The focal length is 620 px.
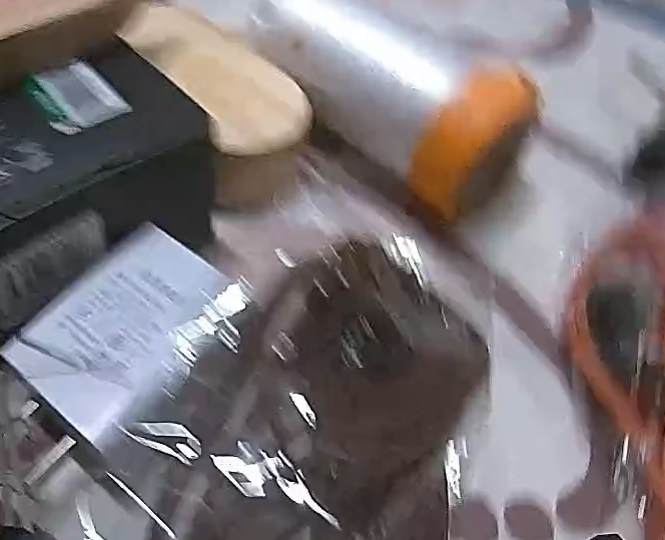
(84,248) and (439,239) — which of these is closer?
(84,248)

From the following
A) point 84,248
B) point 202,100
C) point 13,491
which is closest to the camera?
point 13,491

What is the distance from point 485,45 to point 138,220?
15.3 centimetres

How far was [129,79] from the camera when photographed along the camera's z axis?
14.1cm

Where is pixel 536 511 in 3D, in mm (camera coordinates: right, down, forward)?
(41, 47, 113)

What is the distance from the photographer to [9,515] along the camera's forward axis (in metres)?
0.099

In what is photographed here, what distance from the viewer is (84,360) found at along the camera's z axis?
0.373ft

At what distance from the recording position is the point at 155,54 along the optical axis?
0.518 feet

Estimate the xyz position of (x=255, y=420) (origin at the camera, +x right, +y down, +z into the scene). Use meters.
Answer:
(-0.015, 0.029, 0.117)

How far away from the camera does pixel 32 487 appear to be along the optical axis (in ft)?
0.340

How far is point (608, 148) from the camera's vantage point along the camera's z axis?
0.195 metres

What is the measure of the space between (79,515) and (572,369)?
4.34 inches

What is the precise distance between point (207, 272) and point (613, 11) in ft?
0.780

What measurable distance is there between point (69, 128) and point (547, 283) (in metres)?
0.120

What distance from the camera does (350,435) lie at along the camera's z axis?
118mm

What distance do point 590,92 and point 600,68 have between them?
0.82 inches

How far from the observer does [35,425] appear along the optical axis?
0.366 feet

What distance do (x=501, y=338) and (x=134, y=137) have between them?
0.094 m

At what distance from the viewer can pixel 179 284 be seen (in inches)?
5.09

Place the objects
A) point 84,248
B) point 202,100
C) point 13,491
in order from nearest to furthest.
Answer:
1. point 13,491
2. point 84,248
3. point 202,100

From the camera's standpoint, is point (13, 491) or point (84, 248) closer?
point (13, 491)

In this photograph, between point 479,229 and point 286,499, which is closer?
point 286,499

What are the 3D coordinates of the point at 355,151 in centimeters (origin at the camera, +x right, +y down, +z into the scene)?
(0.6, -3.4, 17.6)
